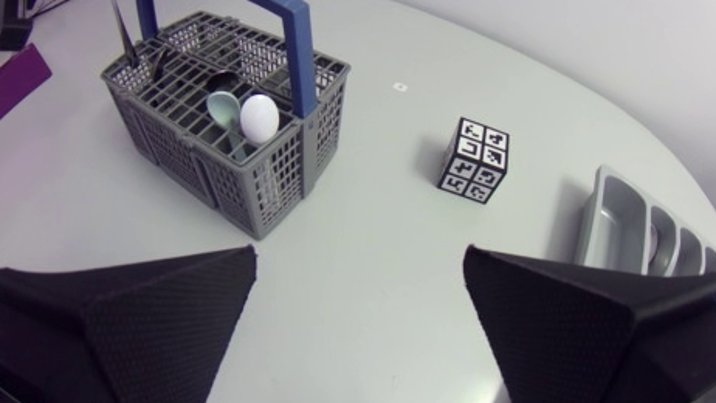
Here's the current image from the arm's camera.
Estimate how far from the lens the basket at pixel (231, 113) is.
24.2 cm
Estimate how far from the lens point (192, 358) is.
6.9 cm
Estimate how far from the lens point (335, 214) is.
35.5 cm
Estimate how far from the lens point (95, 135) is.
37.3 cm
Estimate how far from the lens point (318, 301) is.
30.5 cm
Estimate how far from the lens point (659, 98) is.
49.1 cm
